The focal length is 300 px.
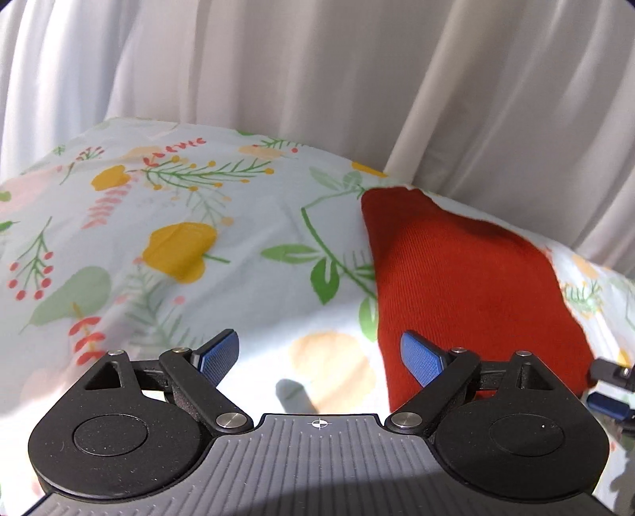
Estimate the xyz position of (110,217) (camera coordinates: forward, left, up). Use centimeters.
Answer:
(26.1, 22.1, 5.0)

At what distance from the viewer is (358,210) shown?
0.355 meters

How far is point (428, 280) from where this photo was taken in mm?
196

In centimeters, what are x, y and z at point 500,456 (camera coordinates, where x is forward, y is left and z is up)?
(4.3, -3.8, -4.0)

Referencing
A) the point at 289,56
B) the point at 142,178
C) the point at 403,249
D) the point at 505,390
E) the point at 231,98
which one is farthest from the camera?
the point at 231,98

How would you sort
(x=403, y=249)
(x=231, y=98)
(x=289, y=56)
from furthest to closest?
(x=231, y=98) > (x=289, y=56) > (x=403, y=249)

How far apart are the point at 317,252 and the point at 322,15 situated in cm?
35.7

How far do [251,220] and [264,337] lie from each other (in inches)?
5.50

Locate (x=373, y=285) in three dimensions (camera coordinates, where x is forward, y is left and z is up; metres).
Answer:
(0.265, -0.051, -0.019)

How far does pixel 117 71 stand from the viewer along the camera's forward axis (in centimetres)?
40.3

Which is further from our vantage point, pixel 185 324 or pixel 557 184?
pixel 557 184

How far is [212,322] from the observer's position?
0.205 m

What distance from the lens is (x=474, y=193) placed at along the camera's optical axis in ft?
1.603

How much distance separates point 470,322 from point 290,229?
19.4 cm

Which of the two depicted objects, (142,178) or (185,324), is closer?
(185,324)

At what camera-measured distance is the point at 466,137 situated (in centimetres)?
42.3

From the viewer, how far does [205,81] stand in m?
0.422

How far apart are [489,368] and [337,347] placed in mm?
136

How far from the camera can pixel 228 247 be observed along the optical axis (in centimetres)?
26.4

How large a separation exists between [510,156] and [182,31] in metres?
0.612

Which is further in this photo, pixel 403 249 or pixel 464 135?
pixel 464 135

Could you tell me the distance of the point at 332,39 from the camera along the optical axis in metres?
0.352

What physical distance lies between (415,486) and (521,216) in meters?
0.611
